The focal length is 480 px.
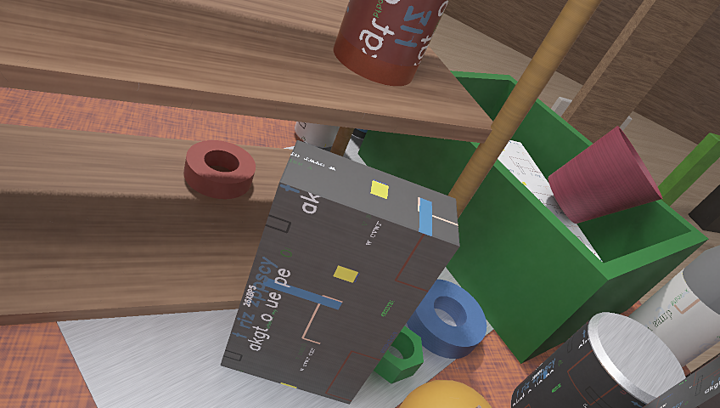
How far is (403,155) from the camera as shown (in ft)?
1.732

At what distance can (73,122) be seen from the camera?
46.4cm

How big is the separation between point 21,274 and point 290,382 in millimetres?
194

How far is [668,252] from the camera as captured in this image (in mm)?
427

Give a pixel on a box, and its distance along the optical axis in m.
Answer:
[338,273], 0.265 m

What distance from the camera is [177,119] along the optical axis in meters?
0.524

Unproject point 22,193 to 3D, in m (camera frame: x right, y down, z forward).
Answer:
(-0.257, -0.008, 0.368)

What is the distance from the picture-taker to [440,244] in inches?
9.63

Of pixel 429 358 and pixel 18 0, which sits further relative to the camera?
pixel 429 358

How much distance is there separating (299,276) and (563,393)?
213mm

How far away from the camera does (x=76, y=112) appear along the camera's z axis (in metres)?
0.476

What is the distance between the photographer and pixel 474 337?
41.1 centimetres

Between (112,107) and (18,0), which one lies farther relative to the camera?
(112,107)

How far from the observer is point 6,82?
0.205 meters

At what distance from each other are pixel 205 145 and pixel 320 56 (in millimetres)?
191

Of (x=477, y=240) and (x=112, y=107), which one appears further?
(x=112, y=107)

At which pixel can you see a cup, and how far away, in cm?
(604, 179), 45.3 cm

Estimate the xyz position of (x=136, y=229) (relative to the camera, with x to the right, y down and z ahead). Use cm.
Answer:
(-17.6, 2.0, 38.0)

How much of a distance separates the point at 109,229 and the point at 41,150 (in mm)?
105
